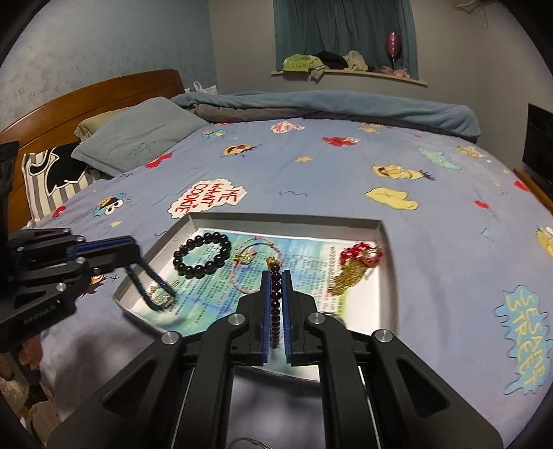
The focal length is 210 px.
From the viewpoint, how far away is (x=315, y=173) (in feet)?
1.50

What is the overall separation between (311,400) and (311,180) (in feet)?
1.27

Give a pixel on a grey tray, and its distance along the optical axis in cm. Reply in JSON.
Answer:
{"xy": [286, 218], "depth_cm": 28.1}

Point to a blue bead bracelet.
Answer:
(152, 285)

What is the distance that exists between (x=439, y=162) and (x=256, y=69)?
2.12 meters

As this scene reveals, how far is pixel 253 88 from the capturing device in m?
1.96

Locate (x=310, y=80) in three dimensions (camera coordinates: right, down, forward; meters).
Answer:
(0.375, -1.477, 1.755)

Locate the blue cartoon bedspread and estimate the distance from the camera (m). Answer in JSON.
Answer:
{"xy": [345, 165], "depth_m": 0.474}

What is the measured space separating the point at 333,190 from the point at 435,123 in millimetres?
876

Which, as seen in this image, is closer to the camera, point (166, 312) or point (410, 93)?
point (166, 312)

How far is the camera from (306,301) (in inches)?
3.72

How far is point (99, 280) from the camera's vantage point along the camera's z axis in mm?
253

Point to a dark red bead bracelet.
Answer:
(275, 300)

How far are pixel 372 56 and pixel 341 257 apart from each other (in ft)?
9.24

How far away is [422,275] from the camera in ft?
0.66

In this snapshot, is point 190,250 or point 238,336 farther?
point 190,250

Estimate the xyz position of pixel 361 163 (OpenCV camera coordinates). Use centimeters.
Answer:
(21.6, -15.7, 48.0)

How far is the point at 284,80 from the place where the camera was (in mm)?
1823

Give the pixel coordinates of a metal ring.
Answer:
[246,441]

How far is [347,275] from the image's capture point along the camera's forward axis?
222 millimetres

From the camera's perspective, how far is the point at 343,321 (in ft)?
0.59

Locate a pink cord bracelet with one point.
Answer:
(257, 264)

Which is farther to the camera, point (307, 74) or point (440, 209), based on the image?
point (307, 74)
